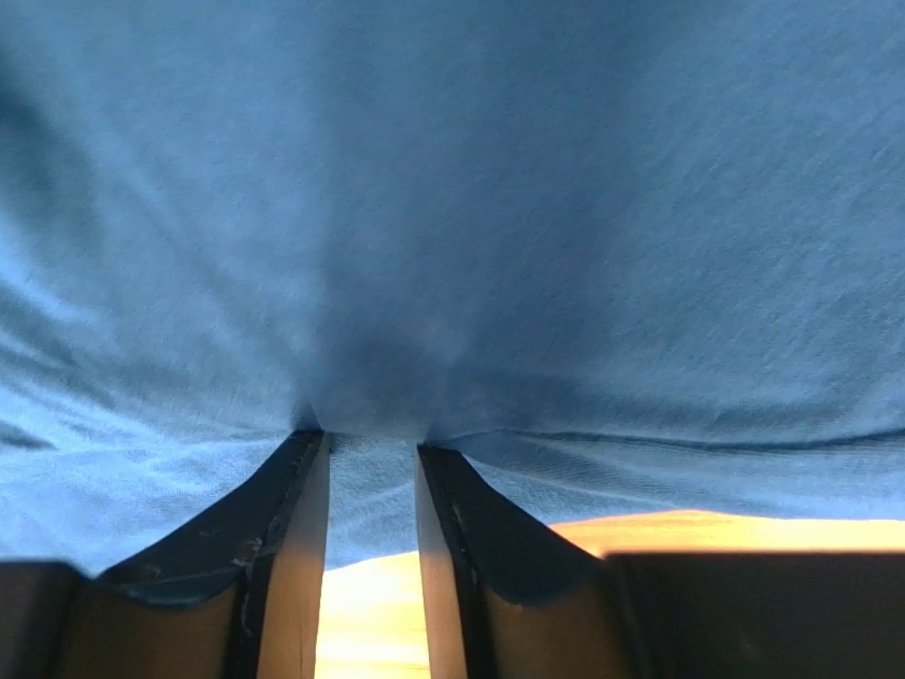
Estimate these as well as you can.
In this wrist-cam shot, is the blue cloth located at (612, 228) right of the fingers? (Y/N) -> Y.
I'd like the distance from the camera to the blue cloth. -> The blue cloth has a depth from the camera of 10.3 centimetres.
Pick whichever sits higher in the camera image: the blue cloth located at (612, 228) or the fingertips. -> In the camera image, the blue cloth located at (612, 228) appears higher than the fingertips.
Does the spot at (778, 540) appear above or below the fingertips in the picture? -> The spot at (778, 540) appears below the fingertips in the picture.
